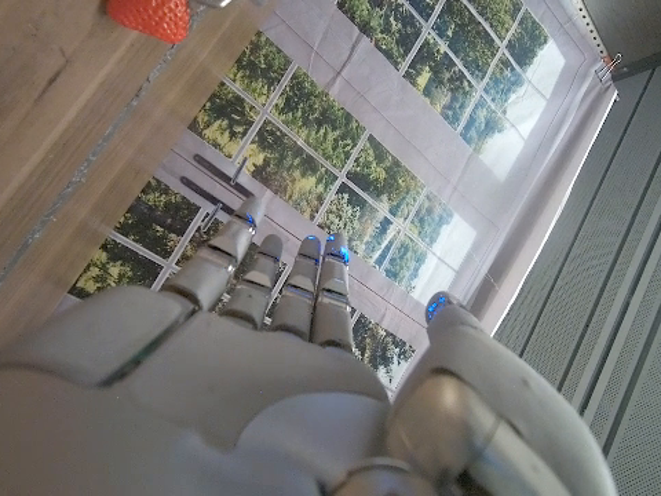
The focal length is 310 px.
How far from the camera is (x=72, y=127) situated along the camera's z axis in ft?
0.811

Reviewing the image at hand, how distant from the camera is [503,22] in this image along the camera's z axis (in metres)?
0.792

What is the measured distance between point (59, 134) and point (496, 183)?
0.867 m

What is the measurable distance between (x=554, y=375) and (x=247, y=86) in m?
1.400

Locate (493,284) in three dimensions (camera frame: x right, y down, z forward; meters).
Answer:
(0.435, 0.091, 0.813)

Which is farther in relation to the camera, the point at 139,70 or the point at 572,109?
the point at 572,109

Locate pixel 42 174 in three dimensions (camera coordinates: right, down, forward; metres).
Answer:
(-0.227, -0.053, 0.248)

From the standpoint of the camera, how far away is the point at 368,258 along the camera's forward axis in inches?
27.90

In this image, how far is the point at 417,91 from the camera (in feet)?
2.370

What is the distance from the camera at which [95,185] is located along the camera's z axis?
1.173 feet

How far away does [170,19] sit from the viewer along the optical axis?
0.693 feet

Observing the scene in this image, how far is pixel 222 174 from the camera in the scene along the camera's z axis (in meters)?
0.589

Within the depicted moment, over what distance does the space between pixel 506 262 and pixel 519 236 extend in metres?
0.085

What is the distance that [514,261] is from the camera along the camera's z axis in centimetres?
83.0

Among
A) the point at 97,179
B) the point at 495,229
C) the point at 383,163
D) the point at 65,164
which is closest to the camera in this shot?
the point at 65,164

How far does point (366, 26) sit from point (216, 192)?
0.456m

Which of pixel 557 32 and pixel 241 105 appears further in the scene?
pixel 557 32

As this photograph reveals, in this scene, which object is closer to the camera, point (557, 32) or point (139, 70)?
point (139, 70)

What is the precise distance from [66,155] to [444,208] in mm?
711

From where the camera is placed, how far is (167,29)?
215 mm

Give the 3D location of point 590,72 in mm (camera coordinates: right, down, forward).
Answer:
(752, -468, 901)

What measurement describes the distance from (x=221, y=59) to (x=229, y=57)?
4.5cm

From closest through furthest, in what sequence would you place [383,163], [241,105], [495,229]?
1. [241,105]
2. [383,163]
3. [495,229]
